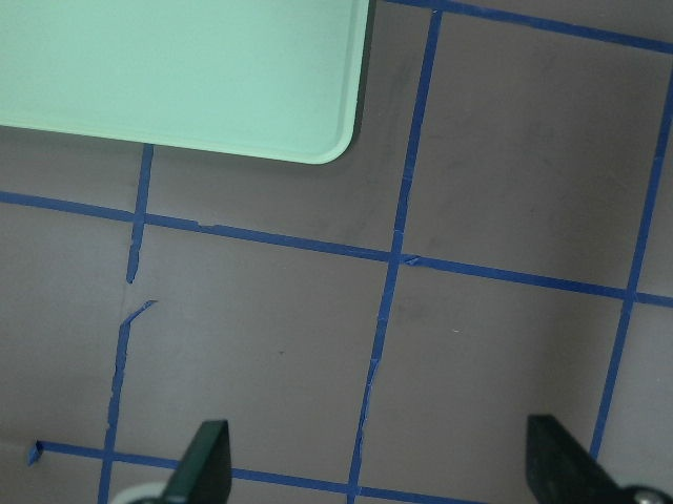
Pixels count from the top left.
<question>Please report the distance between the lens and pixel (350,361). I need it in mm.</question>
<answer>479 millimetres.</answer>
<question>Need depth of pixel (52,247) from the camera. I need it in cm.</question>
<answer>About 45.9 centimetres from the camera.</answer>
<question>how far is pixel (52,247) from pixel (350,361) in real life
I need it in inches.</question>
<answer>Roughly 12.0 inches in a straight line.</answer>
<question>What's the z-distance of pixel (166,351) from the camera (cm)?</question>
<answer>47.2 centimetres or so.</answer>
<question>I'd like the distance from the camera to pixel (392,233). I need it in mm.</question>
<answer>Close to 468 millimetres.</answer>
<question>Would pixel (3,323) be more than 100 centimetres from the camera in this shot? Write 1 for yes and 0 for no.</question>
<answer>0</answer>
